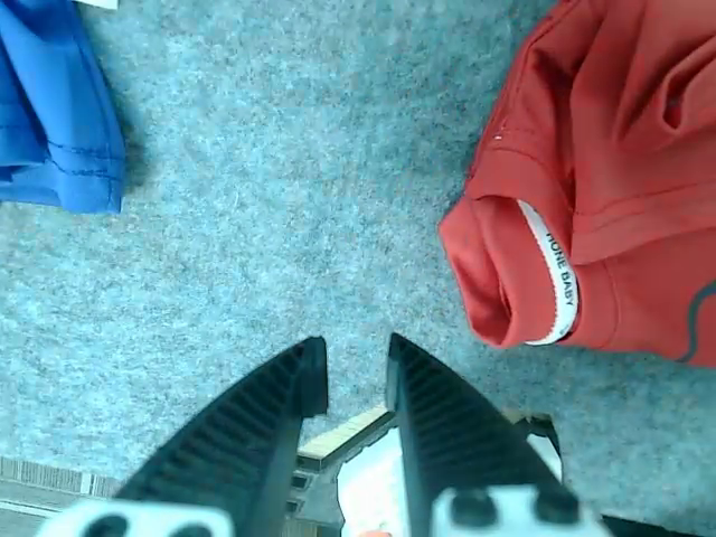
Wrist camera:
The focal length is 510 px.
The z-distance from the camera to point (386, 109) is 5.3 inches.
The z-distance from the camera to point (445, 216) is 6.0 inches.
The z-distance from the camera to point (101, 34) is 4.7 inches.
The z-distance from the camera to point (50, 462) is 7.5 inches.
